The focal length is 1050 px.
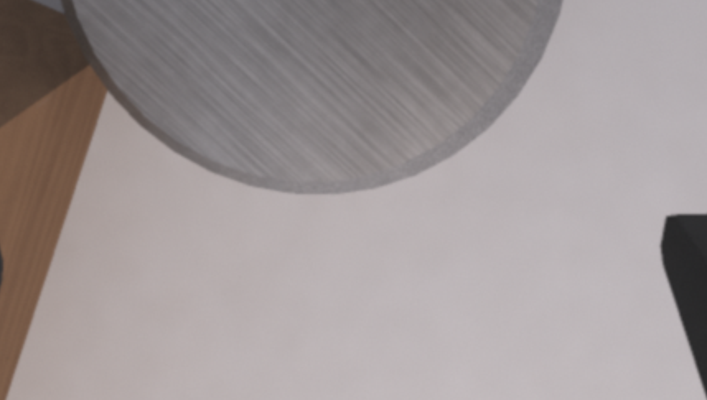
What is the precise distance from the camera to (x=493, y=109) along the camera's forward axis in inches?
6.69

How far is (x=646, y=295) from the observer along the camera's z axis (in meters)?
0.214

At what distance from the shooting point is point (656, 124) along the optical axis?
0.658ft

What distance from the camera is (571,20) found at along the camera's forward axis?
195 mm

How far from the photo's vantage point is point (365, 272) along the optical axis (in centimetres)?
22.2

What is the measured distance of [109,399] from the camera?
244 millimetres

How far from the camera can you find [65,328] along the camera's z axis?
0.783 feet

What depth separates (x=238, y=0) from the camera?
0.547 feet
